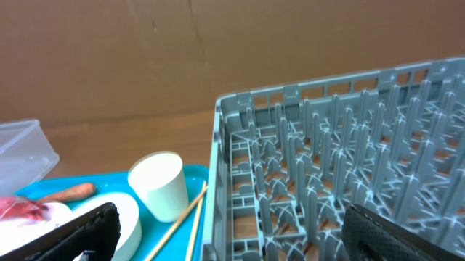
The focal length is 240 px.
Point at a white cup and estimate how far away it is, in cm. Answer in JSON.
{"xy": [155, 177], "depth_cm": 33.6}
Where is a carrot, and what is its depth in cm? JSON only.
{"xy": [81, 191], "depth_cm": 42.3}
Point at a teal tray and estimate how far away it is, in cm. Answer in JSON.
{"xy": [110, 182], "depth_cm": 46.5}
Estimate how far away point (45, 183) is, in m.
0.481
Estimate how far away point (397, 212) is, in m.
0.268
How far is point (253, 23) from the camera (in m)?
0.537
